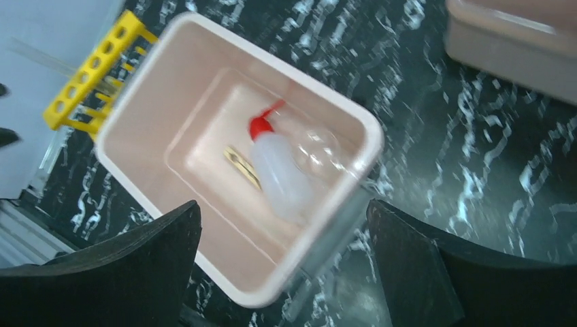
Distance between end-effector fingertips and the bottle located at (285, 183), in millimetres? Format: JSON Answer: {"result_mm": 220}
